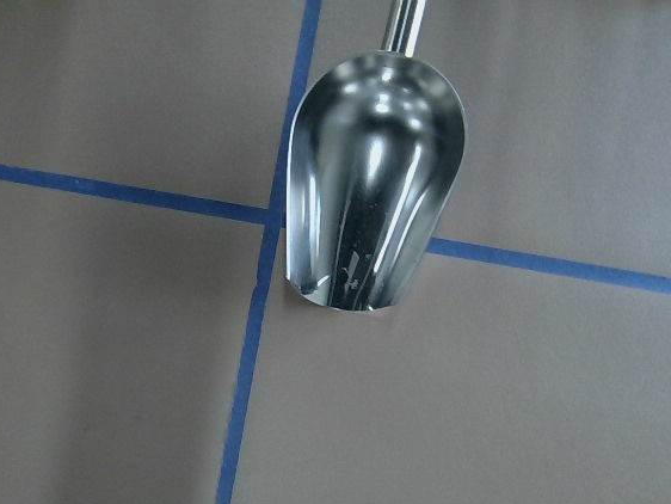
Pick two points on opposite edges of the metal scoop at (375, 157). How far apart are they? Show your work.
True span ~ 14.5 cm
Endpoints: (367, 309), (382, 47)
Span in pixels = sqrt((382 - 367)**2 + (309 - 47)**2) = 262 px
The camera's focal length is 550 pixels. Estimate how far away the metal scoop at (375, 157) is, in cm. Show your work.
Depth = focal length * true span / span in pixels = 550 * 14.5 / 262 = 30.4 cm
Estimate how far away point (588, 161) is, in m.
0.343
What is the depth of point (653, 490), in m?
0.344
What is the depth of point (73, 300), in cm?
34.8
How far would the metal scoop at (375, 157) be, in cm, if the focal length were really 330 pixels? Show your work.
Depth = focal length * true span / span in pixels = 330 * 14.5 / 262 = 18.3 cm
